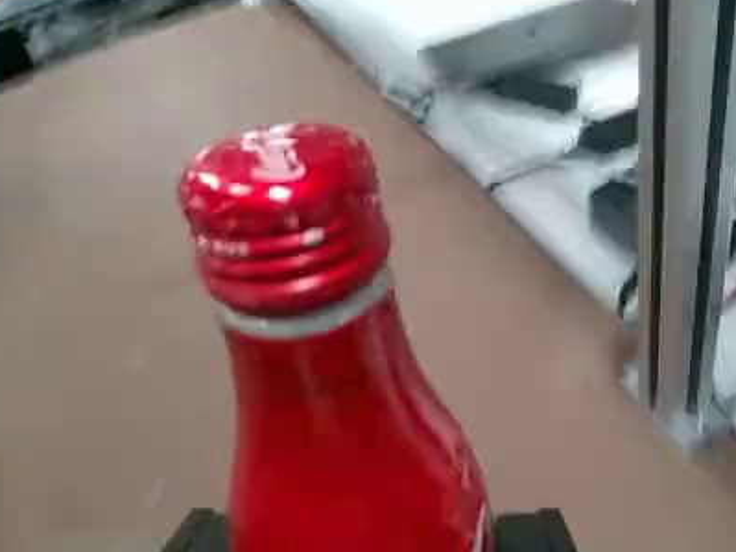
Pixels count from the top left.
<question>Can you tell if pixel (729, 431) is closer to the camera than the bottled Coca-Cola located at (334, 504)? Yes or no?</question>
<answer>no</answer>
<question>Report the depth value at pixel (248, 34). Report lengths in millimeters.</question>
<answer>1283 mm</answer>
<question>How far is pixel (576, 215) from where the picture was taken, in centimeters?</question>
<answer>71.2 cm</answer>
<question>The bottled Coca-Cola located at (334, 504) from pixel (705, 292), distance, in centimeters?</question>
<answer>37.8 cm</answer>
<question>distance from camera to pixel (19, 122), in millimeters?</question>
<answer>1232 mm</answer>
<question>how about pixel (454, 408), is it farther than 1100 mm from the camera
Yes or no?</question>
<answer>no</answer>
